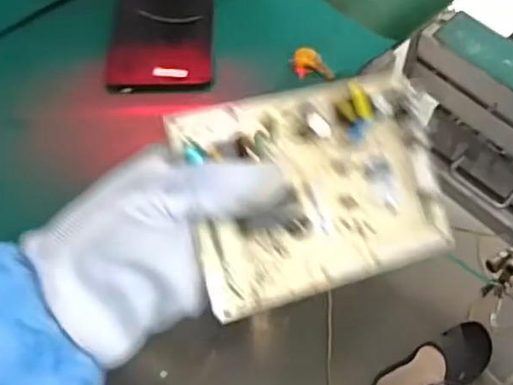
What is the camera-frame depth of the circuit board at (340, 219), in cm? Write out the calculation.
Edges: (197, 239), (437, 177)
True span across the line of sight ≈ 12.9 cm
Span in the image = √((437 − 197)² + (239 − 177)²) = 248 px
Focal length ≈ 610 px
Depth = focal length × true span / span in the image = 610 × 12.9 / 248 = 31.7 cm
